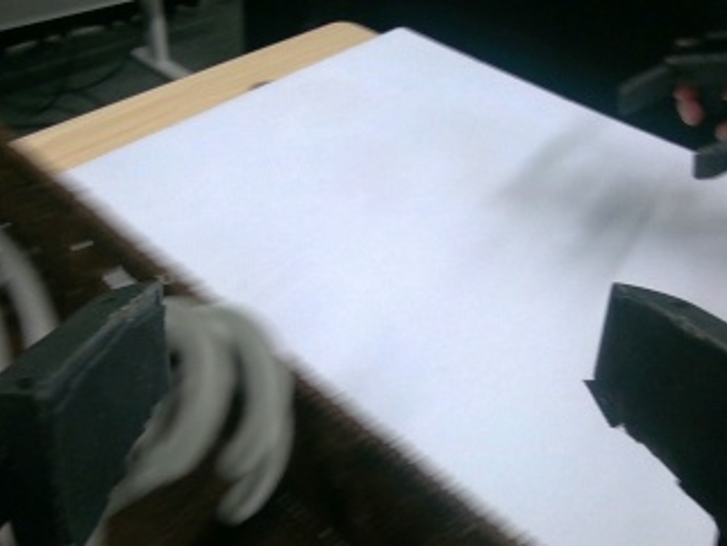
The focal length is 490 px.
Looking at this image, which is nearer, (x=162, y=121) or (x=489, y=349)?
(x=489, y=349)

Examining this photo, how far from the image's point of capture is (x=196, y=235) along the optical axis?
0.372 metres

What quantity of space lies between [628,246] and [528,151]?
147 millimetres

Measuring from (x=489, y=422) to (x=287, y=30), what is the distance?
1.557 meters

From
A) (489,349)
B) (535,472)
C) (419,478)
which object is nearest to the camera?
(419,478)

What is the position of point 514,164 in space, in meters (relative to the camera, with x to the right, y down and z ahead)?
(0.153, -0.110, 0.508)

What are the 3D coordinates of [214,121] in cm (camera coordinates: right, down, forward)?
(-14.7, -14.9, 47.9)

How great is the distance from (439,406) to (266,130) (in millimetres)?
316

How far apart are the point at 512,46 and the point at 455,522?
774mm

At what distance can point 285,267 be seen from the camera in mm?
364

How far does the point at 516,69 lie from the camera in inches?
30.27

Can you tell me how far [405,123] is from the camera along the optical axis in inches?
20.89

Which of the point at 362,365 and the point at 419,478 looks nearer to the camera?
the point at 419,478

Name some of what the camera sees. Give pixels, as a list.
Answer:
- white hangers (221,399)

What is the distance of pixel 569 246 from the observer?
435mm

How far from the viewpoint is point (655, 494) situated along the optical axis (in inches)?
11.54

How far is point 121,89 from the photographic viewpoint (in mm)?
1745

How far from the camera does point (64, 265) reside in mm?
261
